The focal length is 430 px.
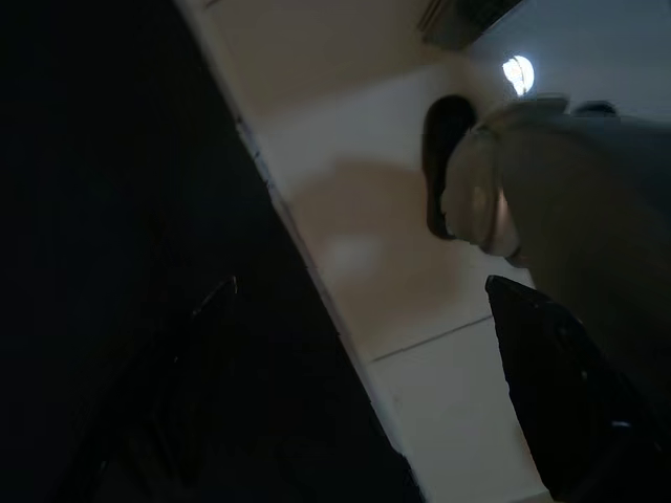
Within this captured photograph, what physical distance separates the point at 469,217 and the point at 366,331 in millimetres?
417

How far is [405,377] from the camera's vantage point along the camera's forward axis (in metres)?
0.67

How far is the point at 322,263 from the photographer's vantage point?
636mm

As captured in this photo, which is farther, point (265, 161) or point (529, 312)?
point (265, 161)

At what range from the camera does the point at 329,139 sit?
587 millimetres

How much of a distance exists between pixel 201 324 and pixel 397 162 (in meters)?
0.53

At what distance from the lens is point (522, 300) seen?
0.307ft

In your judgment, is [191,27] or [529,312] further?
[191,27]

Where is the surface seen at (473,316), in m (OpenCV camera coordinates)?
(0.200, 0.103, 0.641)

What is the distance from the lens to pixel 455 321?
0.64m

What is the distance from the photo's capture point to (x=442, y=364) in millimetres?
662

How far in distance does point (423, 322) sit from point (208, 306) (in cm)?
59.0

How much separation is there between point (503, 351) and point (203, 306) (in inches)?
2.84

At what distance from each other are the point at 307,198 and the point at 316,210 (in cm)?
2.1

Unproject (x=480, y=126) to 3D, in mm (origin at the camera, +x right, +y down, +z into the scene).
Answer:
(83, -73, 253)

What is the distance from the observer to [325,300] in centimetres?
65.4

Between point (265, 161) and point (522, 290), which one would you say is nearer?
point (522, 290)

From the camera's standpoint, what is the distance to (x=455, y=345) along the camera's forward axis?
0.65 metres

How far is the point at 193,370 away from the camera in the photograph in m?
0.08

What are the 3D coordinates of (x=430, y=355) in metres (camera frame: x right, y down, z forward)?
(0.139, 0.167, 0.661)

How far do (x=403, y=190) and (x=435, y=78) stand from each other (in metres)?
0.15
